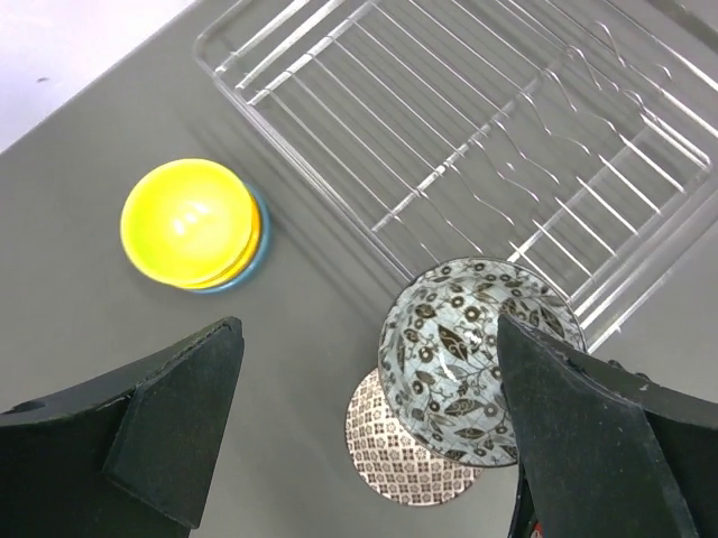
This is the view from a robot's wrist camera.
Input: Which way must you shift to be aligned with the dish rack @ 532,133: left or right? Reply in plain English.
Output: Relative to the end effector, the dish rack @ 532,133 falls on the right.
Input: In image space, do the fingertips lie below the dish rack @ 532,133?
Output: Yes.
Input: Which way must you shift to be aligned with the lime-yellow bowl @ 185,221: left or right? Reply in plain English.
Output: Relative to the end effector, the lime-yellow bowl @ 185,221 falls on the left.
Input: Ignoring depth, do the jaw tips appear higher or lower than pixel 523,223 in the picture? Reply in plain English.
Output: In the picture, the jaw tips appear lower than pixel 523,223.
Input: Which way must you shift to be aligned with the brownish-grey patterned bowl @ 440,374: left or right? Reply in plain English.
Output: Relative to the end effector, the brownish-grey patterned bowl @ 440,374 falls on the right.
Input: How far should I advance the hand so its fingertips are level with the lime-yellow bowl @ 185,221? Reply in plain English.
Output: Along the gripper's pointing direction, the lime-yellow bowl @ 185,221 lies ahead of the fingertips by 20.9 cm.
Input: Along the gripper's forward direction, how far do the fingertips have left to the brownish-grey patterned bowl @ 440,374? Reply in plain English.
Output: The forward offset of the brownish-grey patterned bowl @ 440,374 from the gripper's fingertips along the approach axis is 3.1 cm.
